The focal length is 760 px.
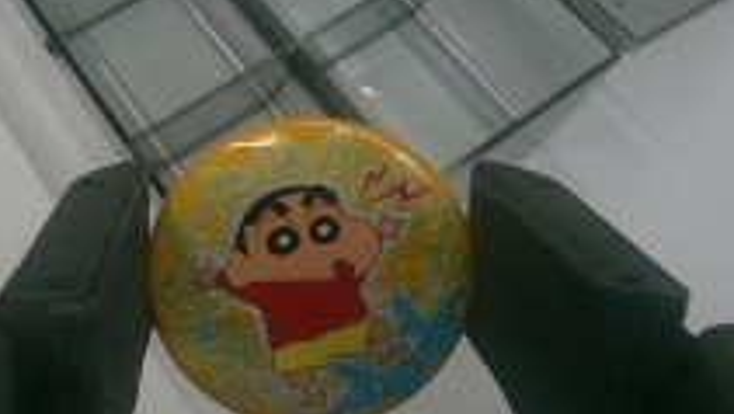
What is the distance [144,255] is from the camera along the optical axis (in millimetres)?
86

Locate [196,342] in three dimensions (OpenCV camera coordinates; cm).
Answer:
(-1.9, 1.5, 8.4)

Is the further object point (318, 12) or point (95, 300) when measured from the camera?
point (318, 12)

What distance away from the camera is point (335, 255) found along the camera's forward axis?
0.275ft

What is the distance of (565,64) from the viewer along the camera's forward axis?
262mm

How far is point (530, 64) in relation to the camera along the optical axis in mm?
259

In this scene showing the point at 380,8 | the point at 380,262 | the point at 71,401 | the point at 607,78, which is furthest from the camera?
the point at 607,78

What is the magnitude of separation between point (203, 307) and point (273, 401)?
1.4cm

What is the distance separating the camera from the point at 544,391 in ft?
0.27

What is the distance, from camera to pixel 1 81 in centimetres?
22.8

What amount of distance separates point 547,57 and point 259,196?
0.20m

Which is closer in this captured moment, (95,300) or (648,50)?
(95,300)

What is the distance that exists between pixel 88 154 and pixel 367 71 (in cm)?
9.3

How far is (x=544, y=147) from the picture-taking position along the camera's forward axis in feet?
0.82

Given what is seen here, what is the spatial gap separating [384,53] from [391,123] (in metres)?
0.03

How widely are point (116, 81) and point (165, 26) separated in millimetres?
26

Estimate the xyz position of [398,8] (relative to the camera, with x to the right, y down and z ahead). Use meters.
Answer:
(0.009, -0.065, 0.250)

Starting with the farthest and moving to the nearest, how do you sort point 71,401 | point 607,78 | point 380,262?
1. point 607,78
2. point 380,262
3. point 71,401

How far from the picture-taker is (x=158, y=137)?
8.69 inches

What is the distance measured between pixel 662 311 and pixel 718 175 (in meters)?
0.20

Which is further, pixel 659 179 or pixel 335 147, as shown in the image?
pixel 659 179

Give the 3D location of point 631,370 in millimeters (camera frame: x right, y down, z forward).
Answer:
(23, 14, 73)

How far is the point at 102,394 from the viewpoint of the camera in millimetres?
67
